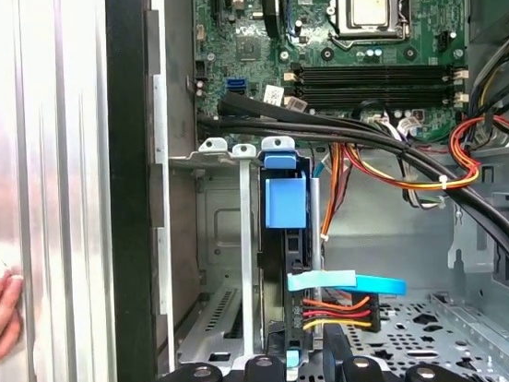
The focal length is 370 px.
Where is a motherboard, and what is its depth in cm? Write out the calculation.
Location: (332, 39)
Opposite edges: (195, 54), (465, 54)
Size in the image = 465 - 195 = 270 px
Actual size: about 24.3 cm
Distance from the camera = focal length * actual size / size in the image = 370 * 24.3 / 270 = 33.3 cm
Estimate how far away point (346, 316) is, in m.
0.196
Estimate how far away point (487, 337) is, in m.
0.263
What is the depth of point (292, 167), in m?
0.190
